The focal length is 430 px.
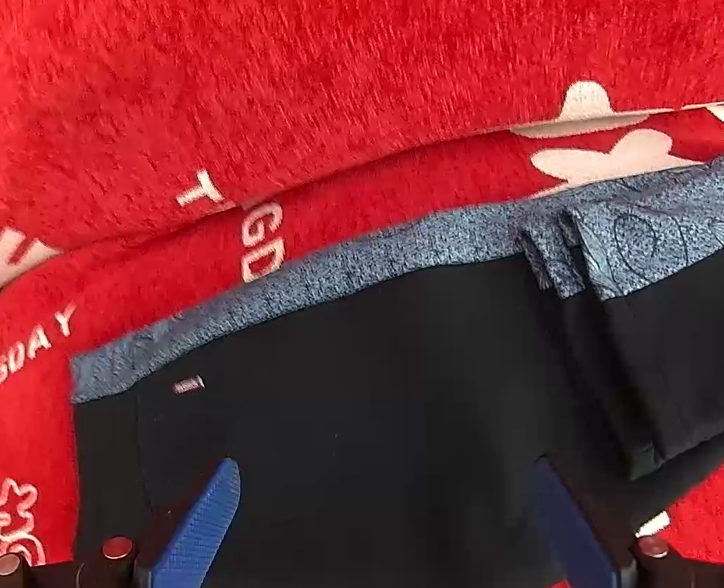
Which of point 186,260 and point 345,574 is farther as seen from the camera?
point 186,260

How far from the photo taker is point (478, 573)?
0.559 feet

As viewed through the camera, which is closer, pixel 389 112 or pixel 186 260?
pixel 389 112

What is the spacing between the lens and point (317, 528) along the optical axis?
200 mm

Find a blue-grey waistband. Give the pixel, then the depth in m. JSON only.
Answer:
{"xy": [324, 282], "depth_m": 0.239}

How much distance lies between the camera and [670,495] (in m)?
0.162

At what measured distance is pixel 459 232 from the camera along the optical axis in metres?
0.234

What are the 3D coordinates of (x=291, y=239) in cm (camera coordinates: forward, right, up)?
(29.8, -4.9, 3.9)

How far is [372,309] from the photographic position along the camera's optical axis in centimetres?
23.2

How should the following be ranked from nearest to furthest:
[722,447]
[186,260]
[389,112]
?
[722,447]
[389,112]
[186,260]

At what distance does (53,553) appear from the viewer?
0.253 meters

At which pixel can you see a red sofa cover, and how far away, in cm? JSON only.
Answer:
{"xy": [324, 45], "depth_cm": 19.5}

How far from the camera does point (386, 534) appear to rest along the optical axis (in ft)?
0.625

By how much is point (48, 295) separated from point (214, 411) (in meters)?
0.253

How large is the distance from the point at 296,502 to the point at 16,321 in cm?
36.0

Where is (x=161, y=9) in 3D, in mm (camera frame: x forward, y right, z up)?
(162, -100, 145)

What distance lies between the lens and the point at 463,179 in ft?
0.926

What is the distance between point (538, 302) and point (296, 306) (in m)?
0.134

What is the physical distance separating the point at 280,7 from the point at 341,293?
0.158 metres
